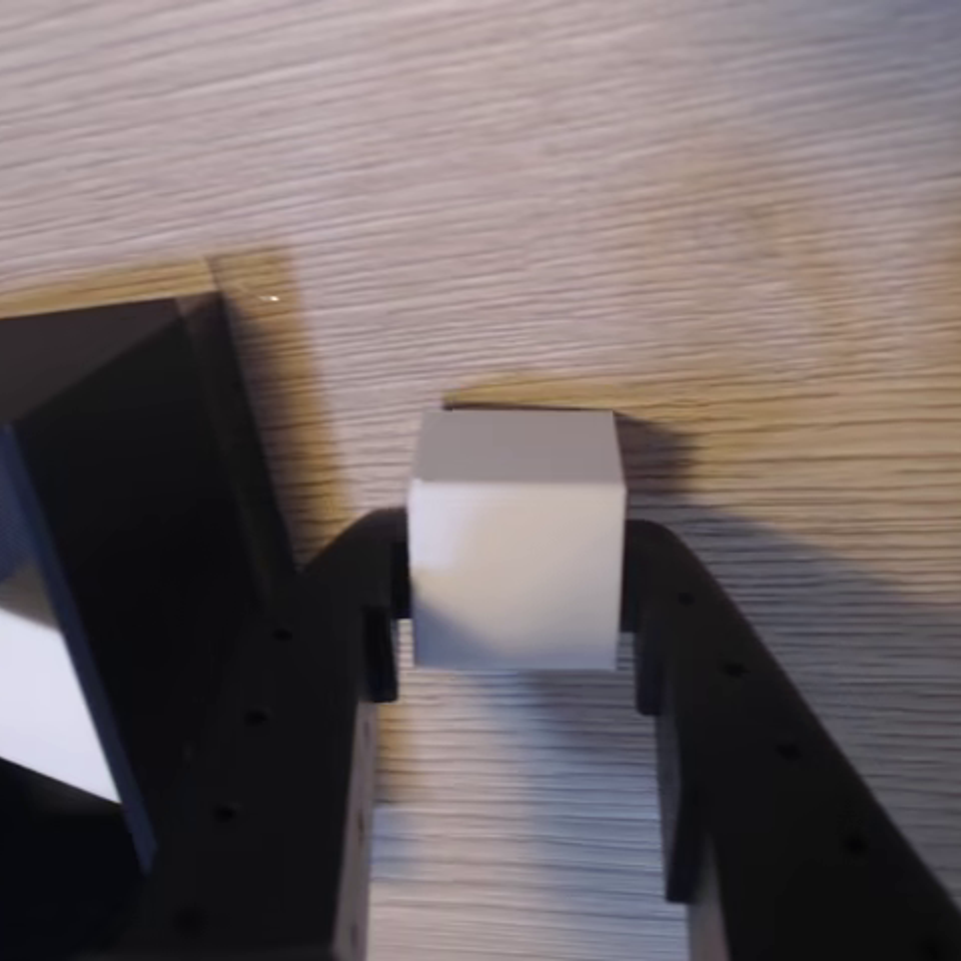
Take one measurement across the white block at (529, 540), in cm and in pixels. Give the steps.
Real span ~ 3.6 cm
Opposite edges: (407, 540), (623, 540)
Apparent span = 623 - 407 = 216 px
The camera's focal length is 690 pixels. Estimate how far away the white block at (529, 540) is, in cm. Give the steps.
Distance from the camera = focal length * real span / apparent span = 690 * 3.6 / 216 = 11.5 cm
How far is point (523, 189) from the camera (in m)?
0.132
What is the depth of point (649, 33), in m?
0.121
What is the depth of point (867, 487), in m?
0.130
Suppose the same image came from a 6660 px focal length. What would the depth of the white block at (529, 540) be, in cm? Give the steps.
Distance from the camera = focal length * real span / apparent span = 6660 * 3.6 / 216 = 111.0 cm
